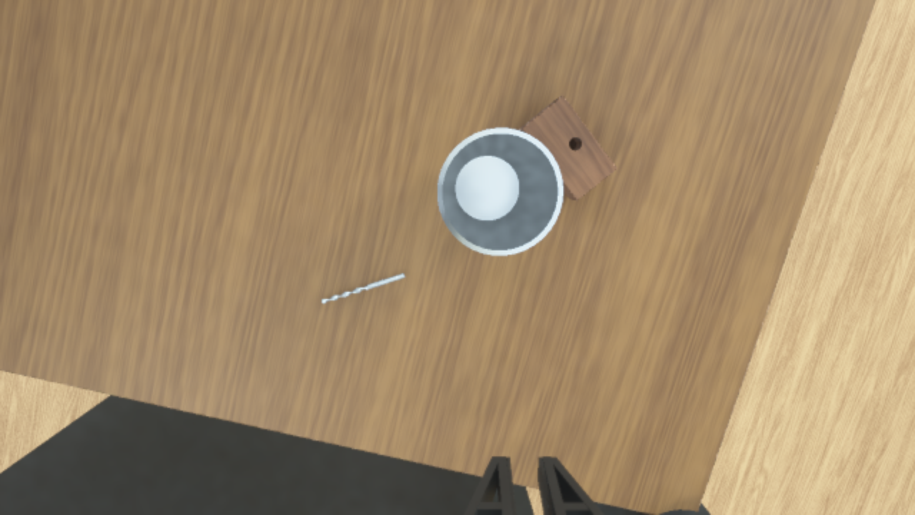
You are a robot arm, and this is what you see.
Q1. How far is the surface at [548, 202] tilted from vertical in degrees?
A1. About 9°.

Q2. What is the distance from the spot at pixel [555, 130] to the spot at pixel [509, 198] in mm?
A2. About 57 mm.

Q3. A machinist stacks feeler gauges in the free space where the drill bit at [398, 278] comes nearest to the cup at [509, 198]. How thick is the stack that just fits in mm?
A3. About 60 mm.

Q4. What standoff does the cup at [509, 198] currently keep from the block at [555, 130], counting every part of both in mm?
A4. About 13 mm.

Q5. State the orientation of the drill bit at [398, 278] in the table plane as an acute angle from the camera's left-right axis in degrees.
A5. About 18°.

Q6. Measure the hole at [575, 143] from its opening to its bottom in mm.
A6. About 16 mm.

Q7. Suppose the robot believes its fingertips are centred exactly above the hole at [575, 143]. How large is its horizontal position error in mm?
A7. About 109 mm.

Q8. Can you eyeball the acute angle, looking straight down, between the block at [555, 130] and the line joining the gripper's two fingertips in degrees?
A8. About 51°.

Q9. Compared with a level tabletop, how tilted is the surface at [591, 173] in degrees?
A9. About 0°.

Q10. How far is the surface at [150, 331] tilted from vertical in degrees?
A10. About 90°.

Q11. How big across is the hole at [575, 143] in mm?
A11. About 9 mm.

